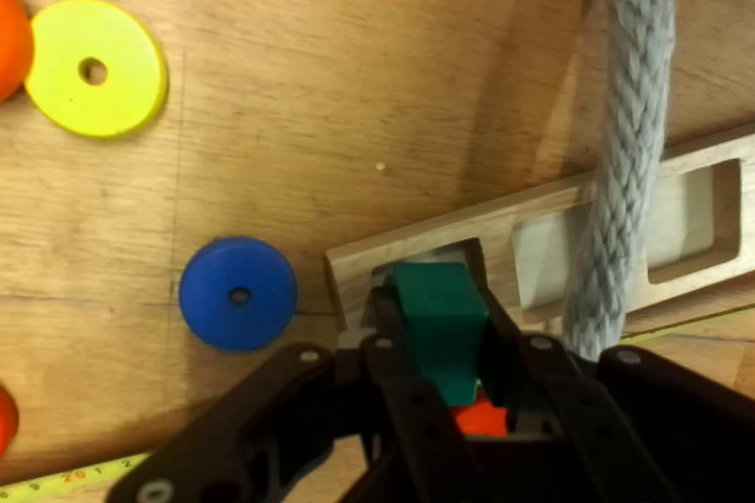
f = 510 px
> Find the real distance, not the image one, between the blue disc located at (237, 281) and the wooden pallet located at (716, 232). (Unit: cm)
17.7 centimetres.
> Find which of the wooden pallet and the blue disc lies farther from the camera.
The wooden pallet.
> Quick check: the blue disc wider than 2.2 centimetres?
Yes.
